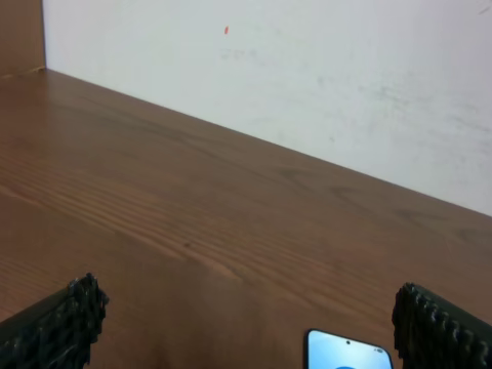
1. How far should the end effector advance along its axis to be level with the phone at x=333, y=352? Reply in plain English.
114 millimeters.
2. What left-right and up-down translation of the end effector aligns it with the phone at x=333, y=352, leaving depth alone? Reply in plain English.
Adjust 70 millimeters right and 171 millimeters down.
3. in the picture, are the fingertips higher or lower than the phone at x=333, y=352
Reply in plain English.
In the picture, the fingertips appear higher than the phone at x=333, y=352.
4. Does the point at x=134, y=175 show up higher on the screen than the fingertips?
Yes.
